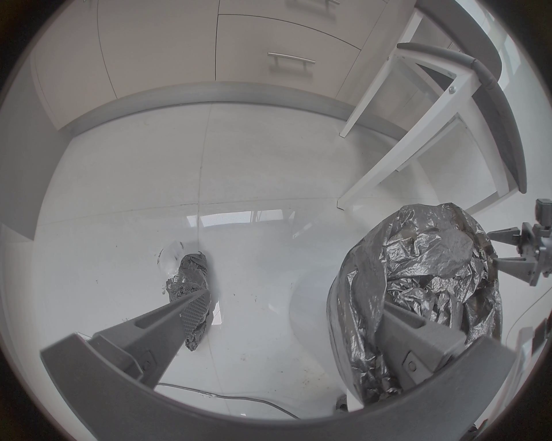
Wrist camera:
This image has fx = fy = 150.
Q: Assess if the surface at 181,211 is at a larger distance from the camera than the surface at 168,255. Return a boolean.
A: true
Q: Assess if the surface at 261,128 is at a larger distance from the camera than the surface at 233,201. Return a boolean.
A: true
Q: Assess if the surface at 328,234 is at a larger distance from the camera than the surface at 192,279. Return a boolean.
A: true
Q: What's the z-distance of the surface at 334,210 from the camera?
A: 39.8 centimeters
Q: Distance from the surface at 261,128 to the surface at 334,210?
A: 36.3 centimeters
